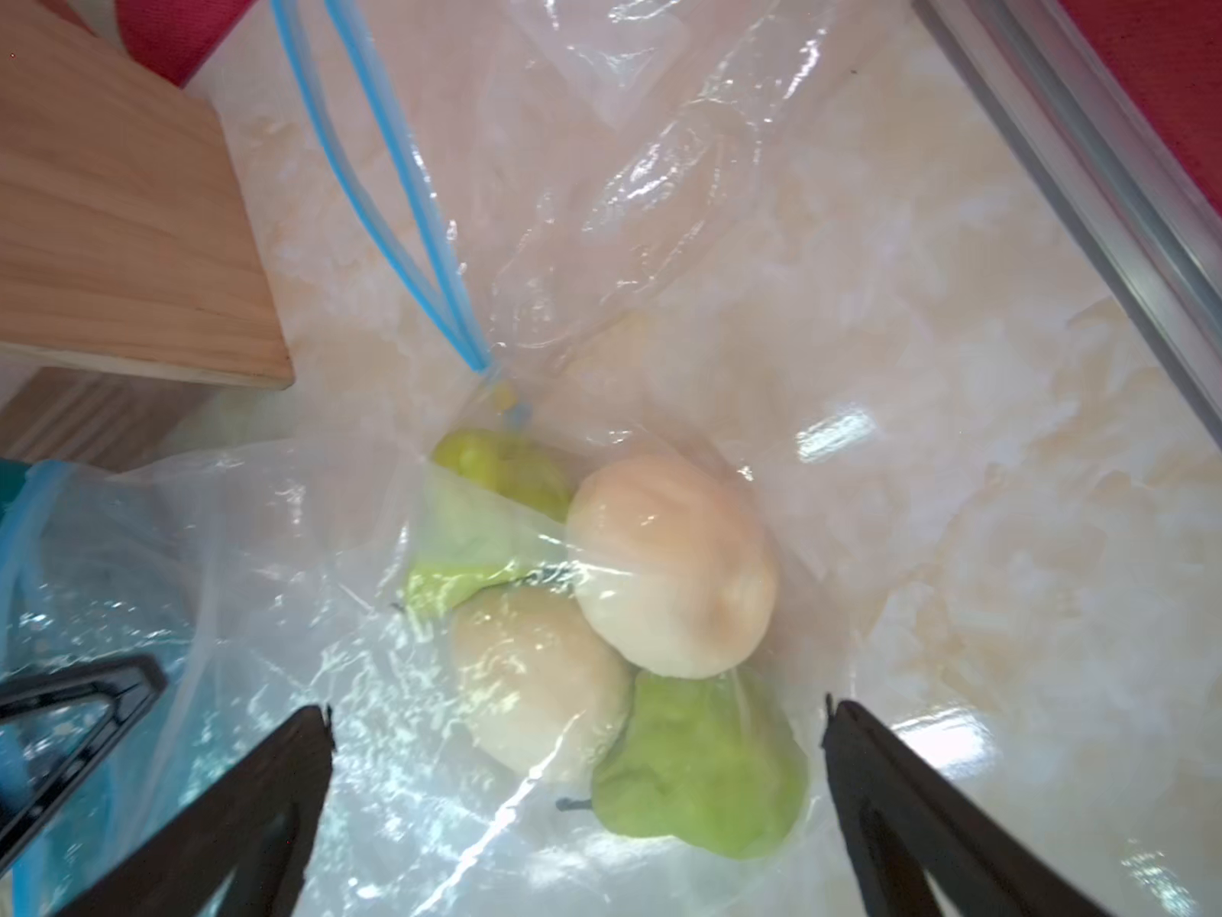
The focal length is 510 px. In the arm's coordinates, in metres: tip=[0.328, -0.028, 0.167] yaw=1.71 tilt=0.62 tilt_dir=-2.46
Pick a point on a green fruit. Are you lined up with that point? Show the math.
Green fruit: at (703, 772)
Where the gripper would land if it went straight down: (663, 618)
Gap right in the picture ≈ 0.012 m
Gap up in the picture ≈ -0.052 m
Picture right, in the arm's axes = (cos(yaw), sin(yaw)) = (cos(1.71), sin(1.71)) = (-0.139, 0.990)
Picture up, in the arm's axes = (-sin(yaw), cos(yaw)) = (-0.990, -0.139)
Move = gap right × picture right + gap up × picture up = 0.012 × (-0.139, 0.990) + (-0.052) × (-0.990, -0.139) = (0.050, 0.019) m
New position = tip + move = (0.328, -0.028) + (0.050, 0.019) = (0.378, -0.009) m
Distance to move = √(0.050² + 0.019²) = 0.053 m
Lined up (within 0.02 m)? 0.053 ≥ 0.02, so no
